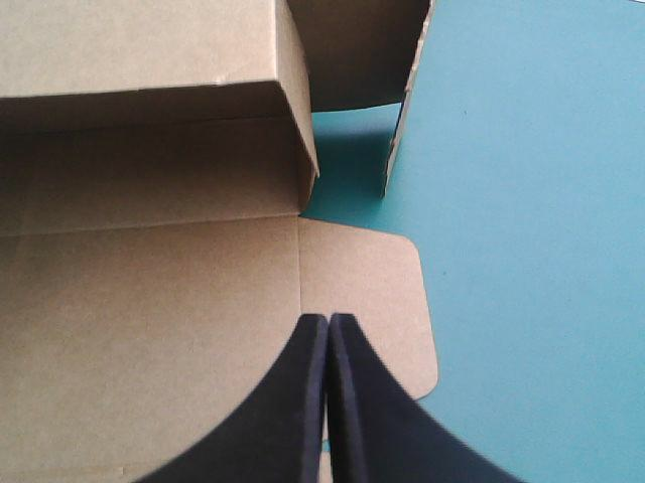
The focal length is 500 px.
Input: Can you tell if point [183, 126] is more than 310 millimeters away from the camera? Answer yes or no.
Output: Yes
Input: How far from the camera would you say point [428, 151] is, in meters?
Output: Around 0.462 meters
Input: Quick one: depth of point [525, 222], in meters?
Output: Around 0.423 meters
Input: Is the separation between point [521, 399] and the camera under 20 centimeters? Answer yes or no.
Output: No
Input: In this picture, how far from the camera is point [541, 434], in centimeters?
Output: Around 34.6 centimeters
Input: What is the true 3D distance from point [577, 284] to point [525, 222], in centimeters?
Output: Around 6.3 centimeters
